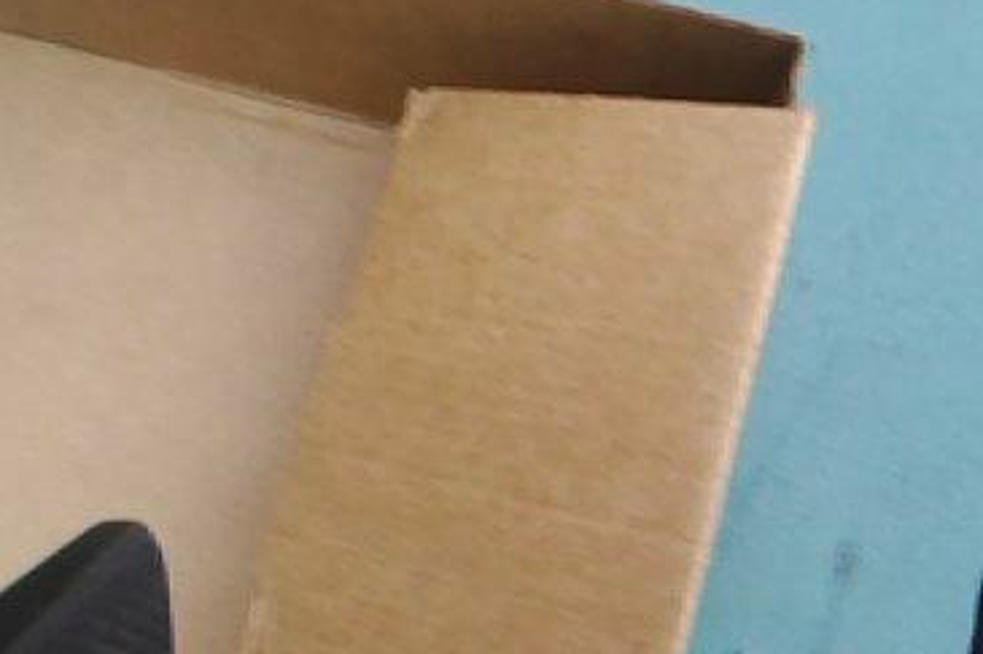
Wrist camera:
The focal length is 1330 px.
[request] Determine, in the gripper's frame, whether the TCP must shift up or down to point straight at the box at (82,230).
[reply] down
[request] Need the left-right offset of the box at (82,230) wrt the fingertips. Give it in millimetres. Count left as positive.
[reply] 126
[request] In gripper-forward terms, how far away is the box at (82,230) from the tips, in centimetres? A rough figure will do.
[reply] 23
